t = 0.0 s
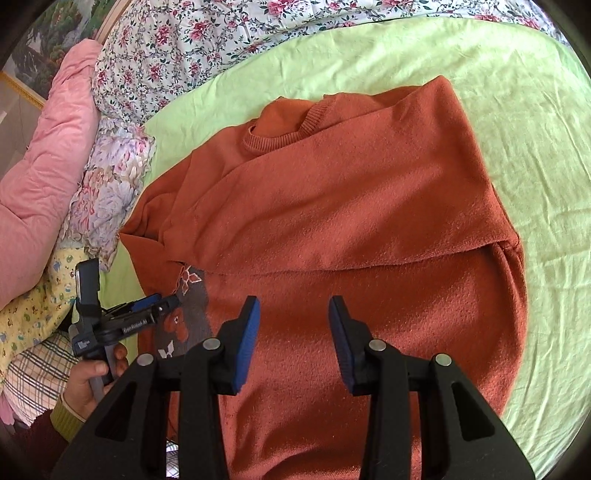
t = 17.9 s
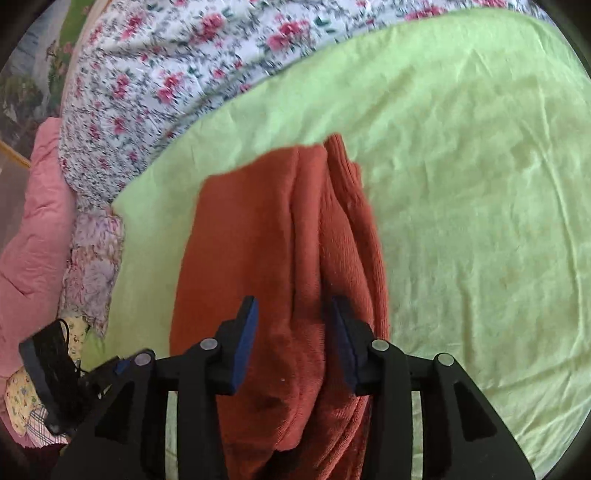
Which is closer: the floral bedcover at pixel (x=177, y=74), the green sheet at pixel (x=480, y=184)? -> green sheet
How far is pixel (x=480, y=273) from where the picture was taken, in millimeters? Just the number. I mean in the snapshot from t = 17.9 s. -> 101
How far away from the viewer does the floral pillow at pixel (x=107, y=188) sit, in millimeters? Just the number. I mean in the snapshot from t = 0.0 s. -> 484
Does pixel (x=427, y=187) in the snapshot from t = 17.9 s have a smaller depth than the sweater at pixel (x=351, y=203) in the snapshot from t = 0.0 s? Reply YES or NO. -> YES
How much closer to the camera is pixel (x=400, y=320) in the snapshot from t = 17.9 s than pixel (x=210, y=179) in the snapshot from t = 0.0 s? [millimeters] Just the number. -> 209
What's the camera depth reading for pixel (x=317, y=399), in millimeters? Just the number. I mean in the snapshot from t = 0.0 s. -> 162
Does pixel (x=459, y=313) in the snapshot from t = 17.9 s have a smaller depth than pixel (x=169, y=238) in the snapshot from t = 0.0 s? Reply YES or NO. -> YES
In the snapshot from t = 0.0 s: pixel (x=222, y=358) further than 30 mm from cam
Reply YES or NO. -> YES
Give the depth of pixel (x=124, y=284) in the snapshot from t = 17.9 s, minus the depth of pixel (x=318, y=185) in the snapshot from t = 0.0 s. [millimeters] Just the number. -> 255
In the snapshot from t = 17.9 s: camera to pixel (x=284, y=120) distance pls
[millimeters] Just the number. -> 242
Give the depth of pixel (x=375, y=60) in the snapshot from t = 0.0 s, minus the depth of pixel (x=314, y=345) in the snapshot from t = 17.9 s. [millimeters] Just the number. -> 124
